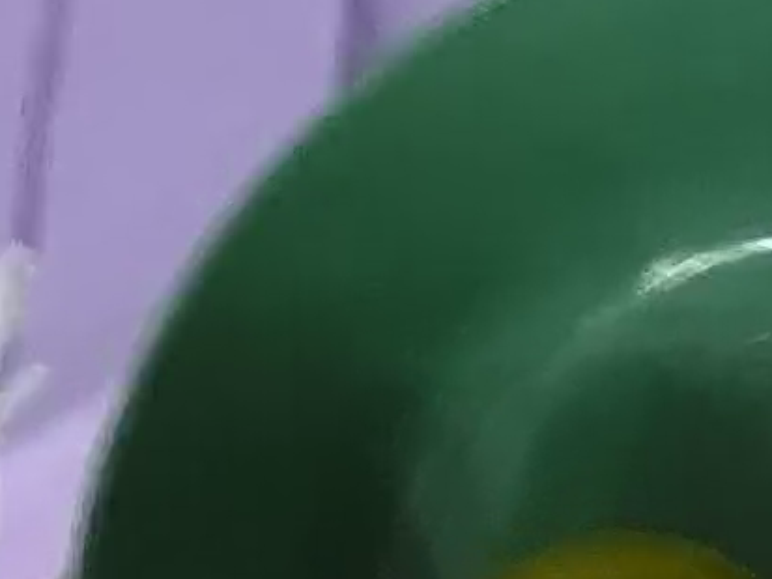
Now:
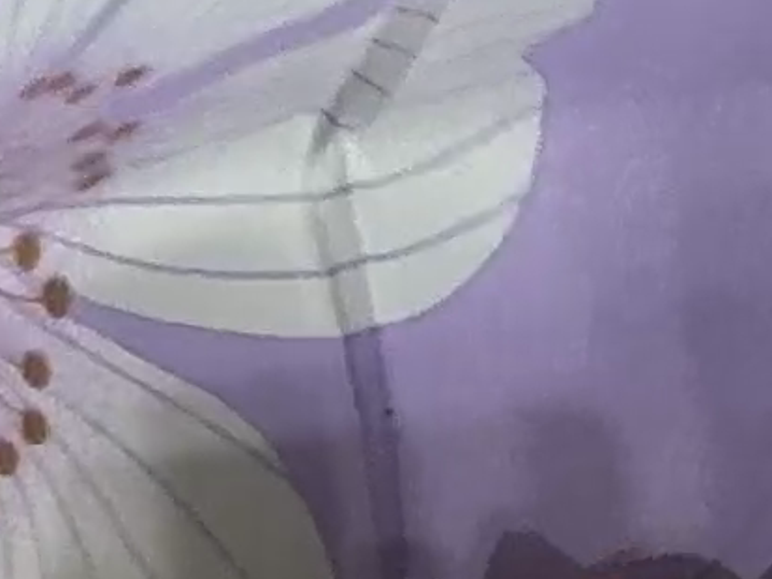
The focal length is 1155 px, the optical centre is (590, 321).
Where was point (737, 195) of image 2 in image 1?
[53, 472]
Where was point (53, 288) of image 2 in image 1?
out of view
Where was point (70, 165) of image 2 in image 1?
out of view
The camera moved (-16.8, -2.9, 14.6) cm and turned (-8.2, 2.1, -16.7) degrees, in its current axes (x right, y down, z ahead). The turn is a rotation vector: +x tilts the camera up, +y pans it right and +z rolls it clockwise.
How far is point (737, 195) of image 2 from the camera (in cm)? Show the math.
Match in image 1: (53, 472)
Lens distortion: too large to triangulate
Depth by eye ≈ 12.9 cm
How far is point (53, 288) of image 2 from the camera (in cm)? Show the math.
Match in image 1: out of view, so can't triangulate
Depth by eye ≈ 15.4 cm
